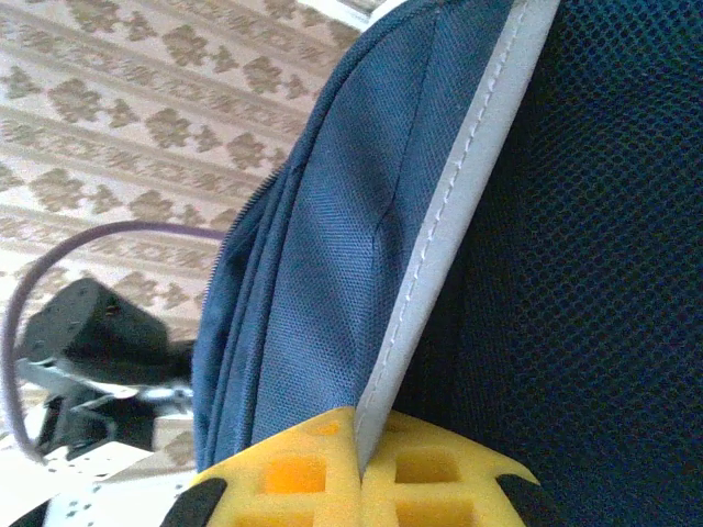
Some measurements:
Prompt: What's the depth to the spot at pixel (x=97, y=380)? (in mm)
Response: About 245 mm

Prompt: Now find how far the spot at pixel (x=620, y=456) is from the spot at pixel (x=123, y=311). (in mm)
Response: About 255 mm

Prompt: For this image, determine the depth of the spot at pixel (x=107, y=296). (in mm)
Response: About 247 mm

